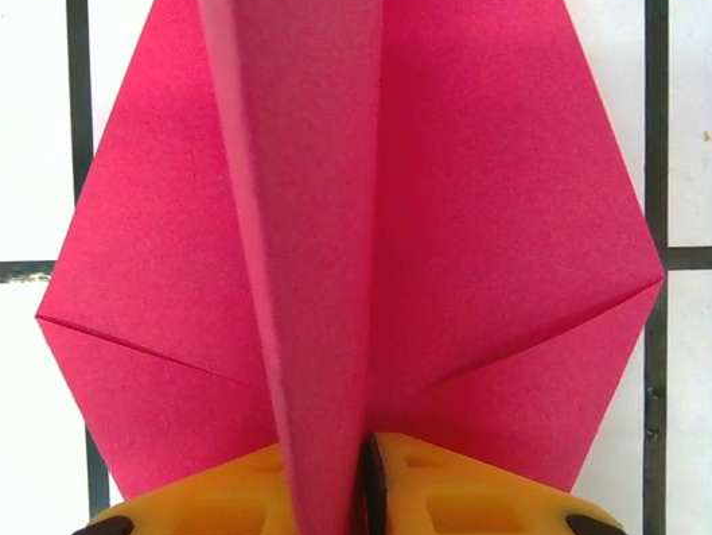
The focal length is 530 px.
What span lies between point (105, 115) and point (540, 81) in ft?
0.243

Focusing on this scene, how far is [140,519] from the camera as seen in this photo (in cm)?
6.3

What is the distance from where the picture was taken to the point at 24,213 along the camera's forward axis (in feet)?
0.304

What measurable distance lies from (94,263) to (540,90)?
0.079 m

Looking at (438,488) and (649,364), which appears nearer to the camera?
(438,488)

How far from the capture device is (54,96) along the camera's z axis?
0.091 meters

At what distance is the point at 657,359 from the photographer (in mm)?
94

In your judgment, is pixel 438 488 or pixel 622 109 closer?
pixel 438 488

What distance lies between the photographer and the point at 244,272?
0.090 m

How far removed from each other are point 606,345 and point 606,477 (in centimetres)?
2.5

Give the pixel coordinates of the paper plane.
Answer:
[308, 206]

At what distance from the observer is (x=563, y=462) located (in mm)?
92

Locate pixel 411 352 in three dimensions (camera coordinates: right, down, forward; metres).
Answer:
(0.009, 0.014, 0.089)

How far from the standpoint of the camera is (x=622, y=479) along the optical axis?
0.095 m

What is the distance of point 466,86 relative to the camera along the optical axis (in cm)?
8.6

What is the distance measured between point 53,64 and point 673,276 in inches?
4.52

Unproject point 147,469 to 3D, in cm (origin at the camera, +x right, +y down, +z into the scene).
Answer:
(-3.7, 3.5, 9.1)
